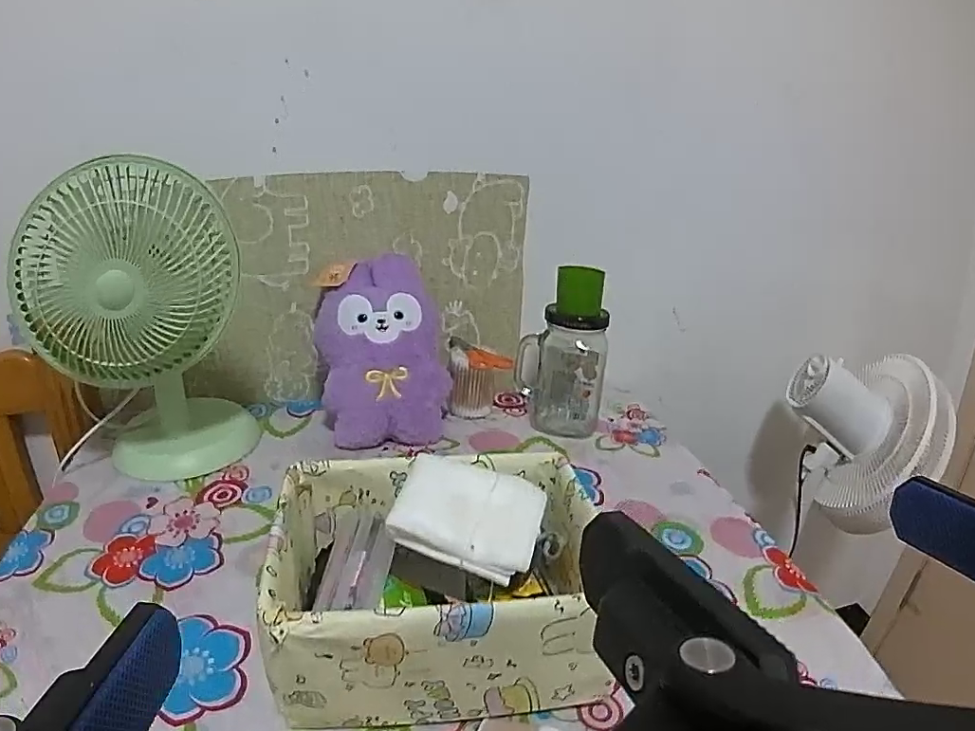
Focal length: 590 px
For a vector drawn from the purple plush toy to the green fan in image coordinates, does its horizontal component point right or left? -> left
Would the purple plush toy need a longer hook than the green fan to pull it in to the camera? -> yes
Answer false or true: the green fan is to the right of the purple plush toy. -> false
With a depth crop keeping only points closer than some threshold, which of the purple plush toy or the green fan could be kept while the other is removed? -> the green fan
